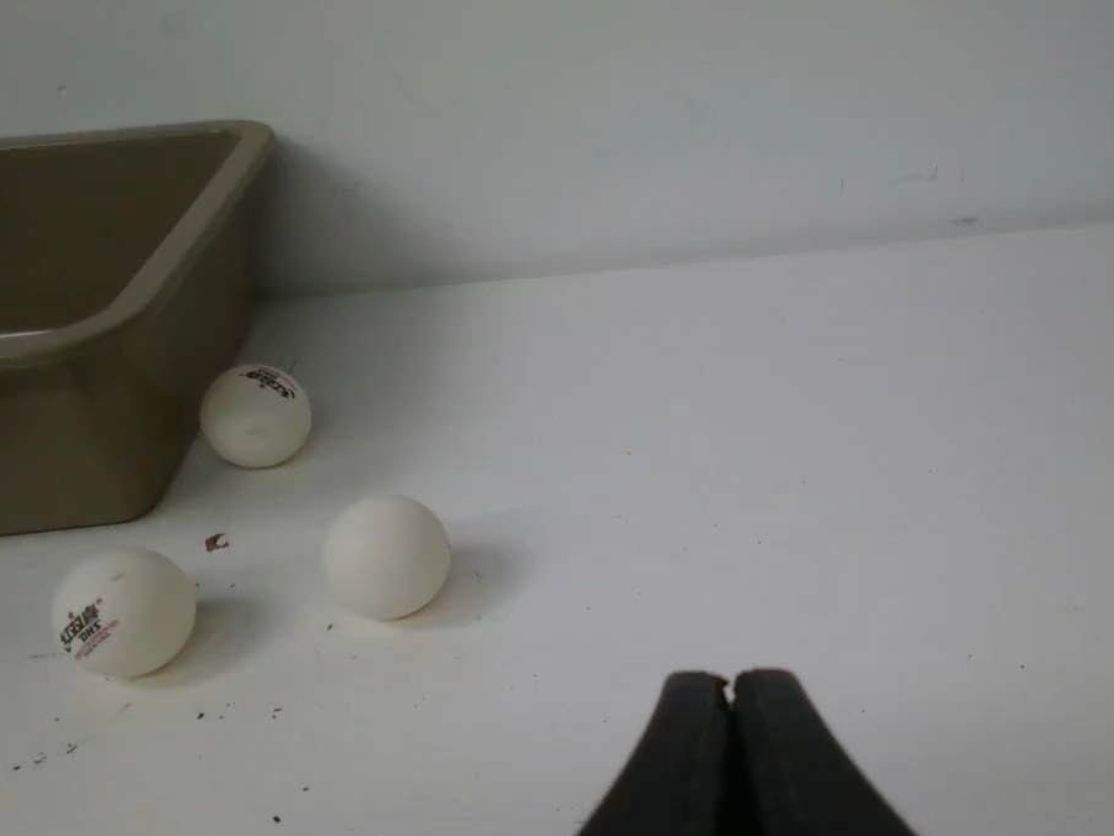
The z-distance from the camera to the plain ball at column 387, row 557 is 34 centimetres.
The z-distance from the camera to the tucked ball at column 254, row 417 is 42 centimetres.
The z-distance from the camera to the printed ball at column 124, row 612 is 33 centimetres.
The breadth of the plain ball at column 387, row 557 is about 4 centimetres.
